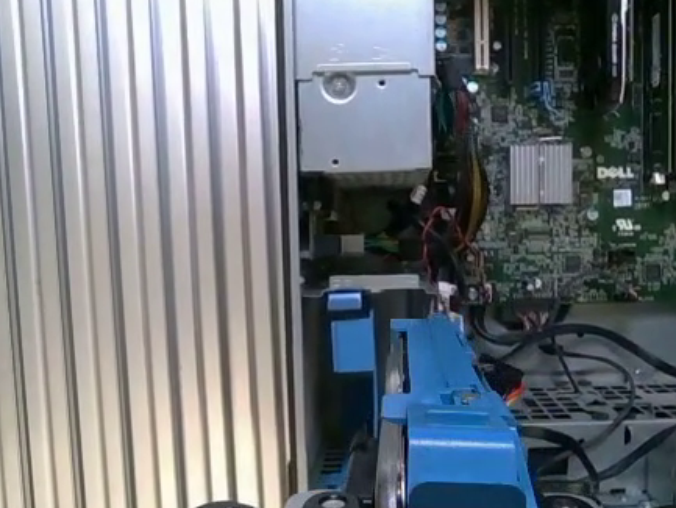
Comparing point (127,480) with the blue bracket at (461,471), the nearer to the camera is the blue bracket at (461,471).
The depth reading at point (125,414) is 49.6 cm.
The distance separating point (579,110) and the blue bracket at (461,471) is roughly 39.4 cm.
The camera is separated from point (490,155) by 44.1 cm.
